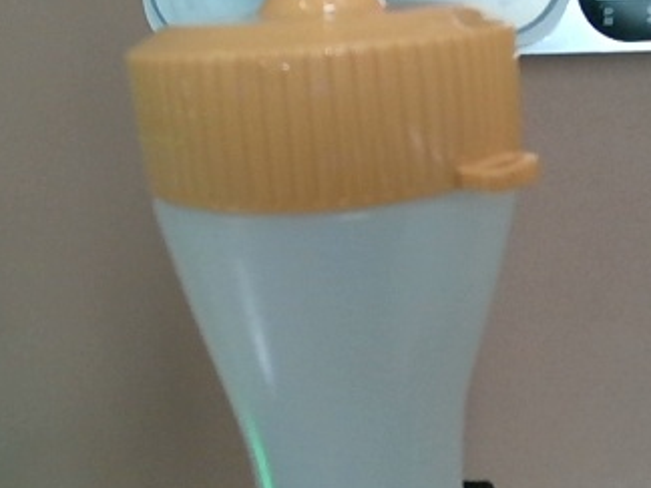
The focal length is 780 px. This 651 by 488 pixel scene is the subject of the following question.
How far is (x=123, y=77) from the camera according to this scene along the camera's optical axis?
32.5 centimetres

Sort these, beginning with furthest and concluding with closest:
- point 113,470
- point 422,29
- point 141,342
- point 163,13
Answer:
point 113,470, point 141,342, point 163,13, point 422,29

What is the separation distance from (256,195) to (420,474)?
0.043m

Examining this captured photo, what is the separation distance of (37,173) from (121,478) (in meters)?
0.149

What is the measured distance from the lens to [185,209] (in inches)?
3.52

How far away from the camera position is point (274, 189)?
8.4 cm

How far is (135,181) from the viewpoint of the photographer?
0.338 meters

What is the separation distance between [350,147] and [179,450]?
31.8 centimetres

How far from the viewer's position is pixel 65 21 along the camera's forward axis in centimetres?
32.5

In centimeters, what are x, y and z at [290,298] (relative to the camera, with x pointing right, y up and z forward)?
(-0.4, -0.6, 8.8)

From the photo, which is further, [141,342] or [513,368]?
[141,342]

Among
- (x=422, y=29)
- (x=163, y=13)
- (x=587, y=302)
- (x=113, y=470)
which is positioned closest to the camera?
(x=422, y=29)

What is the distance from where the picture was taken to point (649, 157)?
10.99 inches

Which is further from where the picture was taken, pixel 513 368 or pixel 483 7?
pixel 513 368

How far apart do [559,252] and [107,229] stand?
19.1 centimetres

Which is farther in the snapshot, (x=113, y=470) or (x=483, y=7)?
(x=113, y=470)

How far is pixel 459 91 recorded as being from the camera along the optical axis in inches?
3.27

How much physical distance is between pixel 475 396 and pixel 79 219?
0.609 ft

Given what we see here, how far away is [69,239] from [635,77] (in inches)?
9.64

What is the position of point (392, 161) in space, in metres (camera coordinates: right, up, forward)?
(0.007, 0.009, 0.082)

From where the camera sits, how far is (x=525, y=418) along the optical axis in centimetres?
32.4

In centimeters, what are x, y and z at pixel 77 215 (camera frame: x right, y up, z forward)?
(-10.4, 1.2, 35.0)

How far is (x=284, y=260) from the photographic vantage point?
8.7 cm
